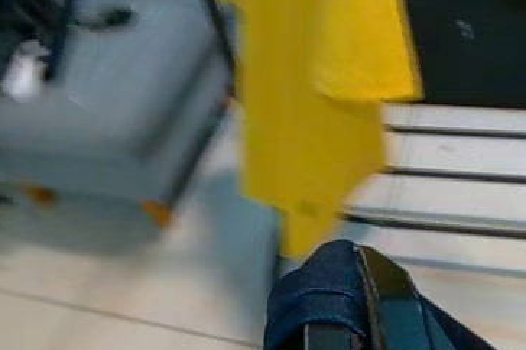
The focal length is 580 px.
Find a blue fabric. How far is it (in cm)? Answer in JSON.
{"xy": [324, 292], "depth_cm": 8.4}
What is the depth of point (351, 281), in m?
0.087
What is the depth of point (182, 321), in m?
1.016
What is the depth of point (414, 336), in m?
0.077
